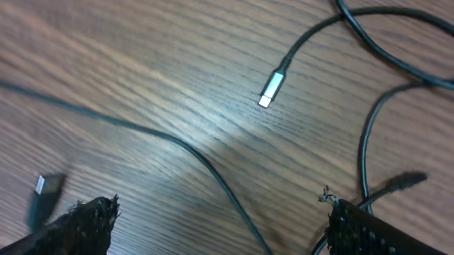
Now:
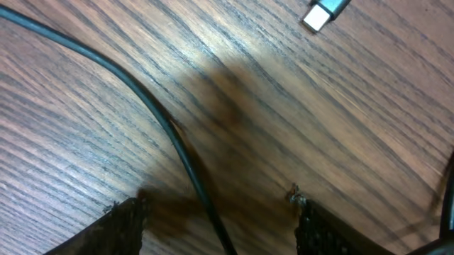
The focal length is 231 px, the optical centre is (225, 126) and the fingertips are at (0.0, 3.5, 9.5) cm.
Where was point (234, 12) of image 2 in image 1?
[224, 105]
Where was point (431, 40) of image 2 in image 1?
[325, 99]
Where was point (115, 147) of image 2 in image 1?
[175, 184]
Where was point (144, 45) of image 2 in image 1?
[184, 129]
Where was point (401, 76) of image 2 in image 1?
[316, 119]
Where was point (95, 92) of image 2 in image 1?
[162, 156]
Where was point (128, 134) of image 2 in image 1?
[181, 175]
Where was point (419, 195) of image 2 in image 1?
[347, 181]
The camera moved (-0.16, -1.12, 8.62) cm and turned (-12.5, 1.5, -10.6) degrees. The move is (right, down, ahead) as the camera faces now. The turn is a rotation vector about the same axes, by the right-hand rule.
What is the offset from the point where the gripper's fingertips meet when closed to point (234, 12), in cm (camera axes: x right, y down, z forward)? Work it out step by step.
In image 1: (224, 105)
Lens distortion: small
With the camera's turn undone = (224, 105) rotated by (12.5, -1.5, 10.6) degrees = (227, 52)
Shift in y = 52 - 12 = 40 px
Pixels from centre = 52 - 126 = -74 px
Depth = (focal length * move down - pixels from centre * move ahead) / shift = (231 * (-1.12) - (-74) * 8.62) / 40 = (-258.72 - (-637.88)) / 40 = 379.16 / 40 = 9.5 cm
Right of the camera = (x - centre x) * depth / focal length = (234 - 225) * 9.5 / 231 = 0.4 cm
Down from the camera = (y - centre y) * depth / focal length = (12 - 126) * 9.5 / 231 = -4.7 cm
From the fingertips = (right, down, depth) - fingertips = (0.4, -4.7, 9.5) - (0.0, 3.5, 9.5) = (0.4, -8.2, 0.0) cm
Is that point where the fingertips would close? no
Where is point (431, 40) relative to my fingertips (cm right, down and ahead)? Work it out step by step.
In image 1: (325, 99)
Lens distortion: small
With the camera's turn undone = (325, 99) rotated by (12.5, -1.5, 10.6) degrees = (330, 66)
Shift in x = 330 - 431 = -101 px
Pixels from centre = 330 - 225 = 105 px
Depth = (focal length * move right - pixels from centre * move ahead) / shift = (231 * (-0.16) - 105 * 8.62) / (-101) = (-36.96 - 905.1) / (-101) = -942.06 / (-101) = 9.3 cm
Right of the camera = (x - centre x) * depth / focal length = (431 - 225) * 9.3 / 231 = 8.3 cm
Down from the camera = (y - centre y) * depth / focal length = (40 - 126) * 9.3 / 231 = -3.5 cm
From the fingertips = (right, down, depth) - fingertips = (8.3, -3.5, 9.3) - (0.0, 3.5, 9.5) = (8.3, -7.0, -0.2) cm
Is that point where the fingertips would close? no
